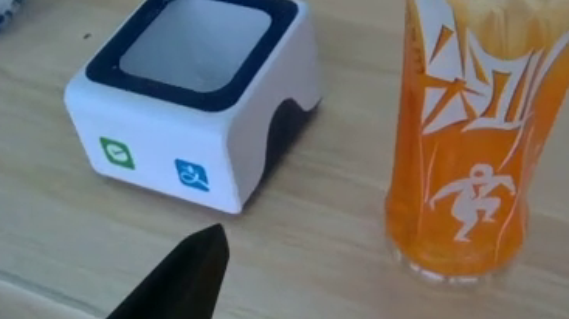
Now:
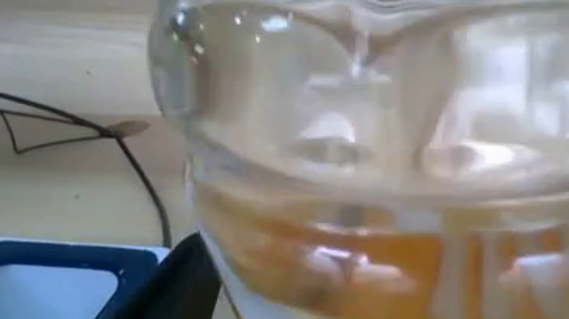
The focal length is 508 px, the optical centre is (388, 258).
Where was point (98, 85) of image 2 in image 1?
out of view
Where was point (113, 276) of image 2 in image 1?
[267, 14]
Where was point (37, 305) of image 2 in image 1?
[219, 26]
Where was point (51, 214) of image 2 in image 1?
out of view
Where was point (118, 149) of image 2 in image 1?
out of view
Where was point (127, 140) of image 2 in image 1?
out of view
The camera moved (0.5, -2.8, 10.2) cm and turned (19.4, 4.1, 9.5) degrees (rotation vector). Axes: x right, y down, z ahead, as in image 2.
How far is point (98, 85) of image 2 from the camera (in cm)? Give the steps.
In image 1: out of view, so can't triangulate
Depth ≈ 50.3 cm
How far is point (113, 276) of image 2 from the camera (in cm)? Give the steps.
In image 1: (267, 14)
Lens distortion: small
With the camera's turn undone = (267, 14) rotated by (-19.4, -4.1, -9.5) degrees = (218, 223)
Shift in x = 218 − 113 = 105 px
Pixels from centre = 218 − 388 = -170 px
Depth = (focal length × move right − pixels from centre × move ahead) / shift = (508 × 0.5 − (-170) × 10.2) / 105 = (254 − (-1734)) / 105 = 1988 / 105 = 18.9 cm
